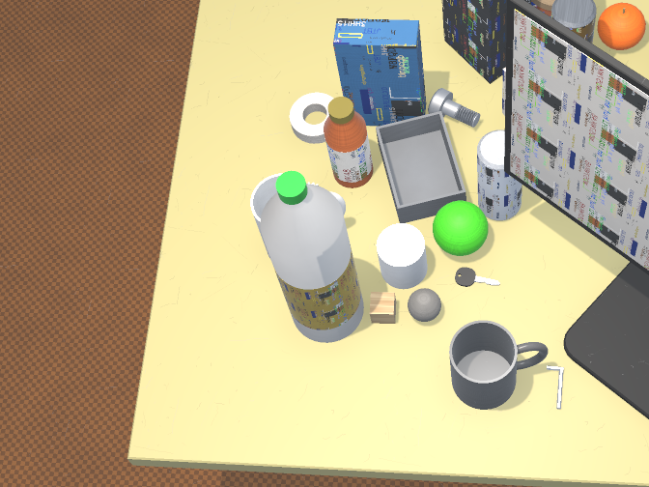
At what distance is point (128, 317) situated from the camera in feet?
7.423

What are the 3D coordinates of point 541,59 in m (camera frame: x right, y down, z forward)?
(0.201, -0.171, 1.151)

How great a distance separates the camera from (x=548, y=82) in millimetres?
1173

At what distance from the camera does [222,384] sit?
1.473m

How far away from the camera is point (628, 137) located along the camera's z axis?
1139 millimetres

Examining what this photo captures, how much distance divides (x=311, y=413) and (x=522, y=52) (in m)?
0.509

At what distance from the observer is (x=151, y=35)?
254.4 cm

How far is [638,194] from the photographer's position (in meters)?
1.204

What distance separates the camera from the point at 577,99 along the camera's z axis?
1156 millimetres

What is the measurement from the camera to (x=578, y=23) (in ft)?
4.858

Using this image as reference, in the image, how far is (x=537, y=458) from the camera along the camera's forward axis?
54.64 inches

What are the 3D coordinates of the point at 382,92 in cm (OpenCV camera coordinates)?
(7.2, -18.7, 153.3)

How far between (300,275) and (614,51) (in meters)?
0.577

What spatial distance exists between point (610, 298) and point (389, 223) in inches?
11.16

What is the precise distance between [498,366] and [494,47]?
1.324ft

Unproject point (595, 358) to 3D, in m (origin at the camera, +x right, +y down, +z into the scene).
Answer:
(0.310, 0.132, 1.421)
